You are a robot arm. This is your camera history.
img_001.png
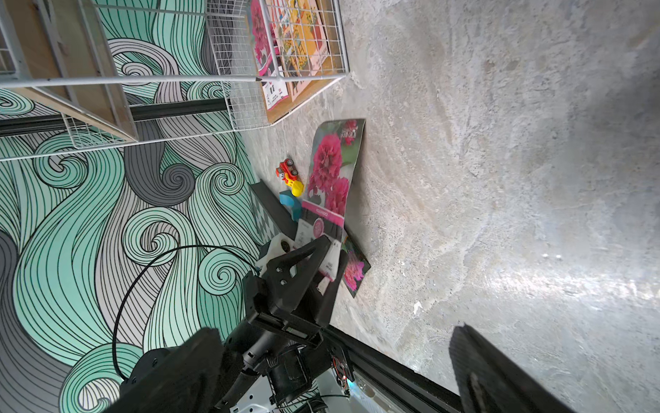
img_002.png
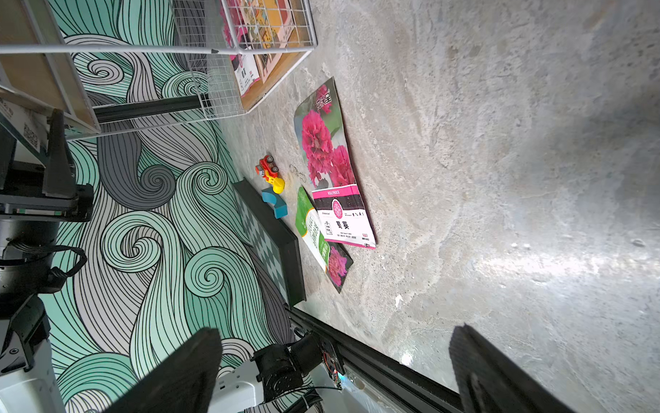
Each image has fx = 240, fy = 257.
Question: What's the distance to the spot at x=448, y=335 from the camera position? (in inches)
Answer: 8.8 inches

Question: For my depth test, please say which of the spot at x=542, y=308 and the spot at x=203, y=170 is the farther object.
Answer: the spot at x=203, y=170

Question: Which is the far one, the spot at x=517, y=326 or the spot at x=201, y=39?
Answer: the spot at x=201, y=39

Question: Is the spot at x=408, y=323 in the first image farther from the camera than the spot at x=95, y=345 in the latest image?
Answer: nope

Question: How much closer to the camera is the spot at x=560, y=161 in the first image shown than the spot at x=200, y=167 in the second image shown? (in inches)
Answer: 26.8 inches

